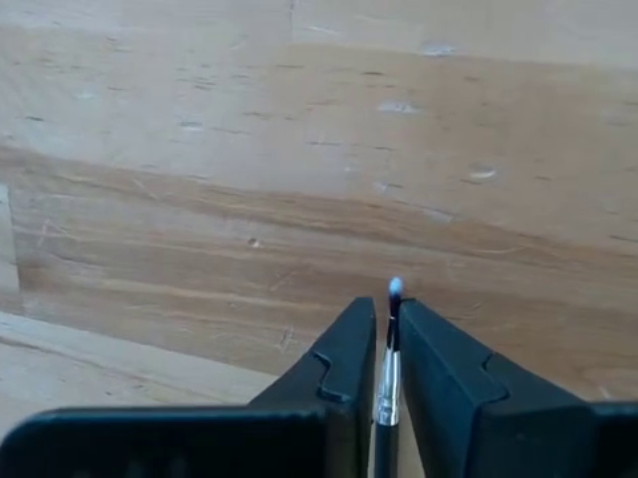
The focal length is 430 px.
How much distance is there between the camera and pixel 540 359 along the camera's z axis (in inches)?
3.61

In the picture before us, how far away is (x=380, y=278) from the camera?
0.324 ft

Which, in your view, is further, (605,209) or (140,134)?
(140,134)

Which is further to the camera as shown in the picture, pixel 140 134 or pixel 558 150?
pixel 140 134

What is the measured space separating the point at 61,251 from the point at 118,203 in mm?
23

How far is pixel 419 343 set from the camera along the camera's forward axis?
8.5cm

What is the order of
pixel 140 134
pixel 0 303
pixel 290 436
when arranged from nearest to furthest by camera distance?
pixel 290 436 < pixel 140 134 < pixel 0 303

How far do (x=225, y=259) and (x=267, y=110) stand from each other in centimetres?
3.6

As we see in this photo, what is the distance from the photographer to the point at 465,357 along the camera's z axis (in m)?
0.072

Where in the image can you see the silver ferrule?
[387,393]

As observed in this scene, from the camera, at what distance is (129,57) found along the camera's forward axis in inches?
4.04

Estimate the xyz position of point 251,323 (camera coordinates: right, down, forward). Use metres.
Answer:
(-0.016, 0.021, 0.107)

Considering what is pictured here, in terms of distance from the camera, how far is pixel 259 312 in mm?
106

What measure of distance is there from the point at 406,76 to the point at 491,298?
0.169ft

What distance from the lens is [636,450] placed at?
0.112 ft

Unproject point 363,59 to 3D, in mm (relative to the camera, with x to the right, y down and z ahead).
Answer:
(9, -38, 90)

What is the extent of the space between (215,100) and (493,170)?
63 millimetres

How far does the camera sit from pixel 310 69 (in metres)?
0.093
